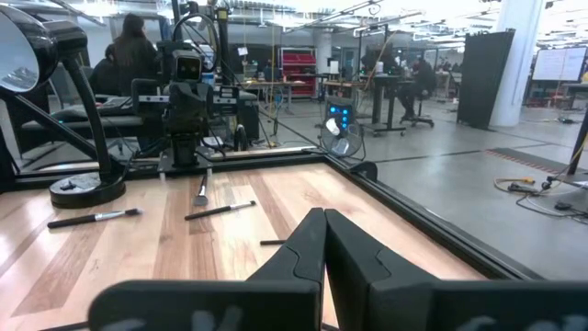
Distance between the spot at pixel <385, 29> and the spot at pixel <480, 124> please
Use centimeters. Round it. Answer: Straight line: 229 centimeters.
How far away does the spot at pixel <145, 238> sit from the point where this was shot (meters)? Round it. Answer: Roughly 0.46 meters.
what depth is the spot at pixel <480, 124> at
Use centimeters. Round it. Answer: It's roughly 505 centimeters from the lens.
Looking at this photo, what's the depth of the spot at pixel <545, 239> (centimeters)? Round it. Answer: About 203 centimeters from the camera.
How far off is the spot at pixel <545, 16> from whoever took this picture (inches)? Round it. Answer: That's 174 inches.
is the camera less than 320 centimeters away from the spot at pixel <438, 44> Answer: No
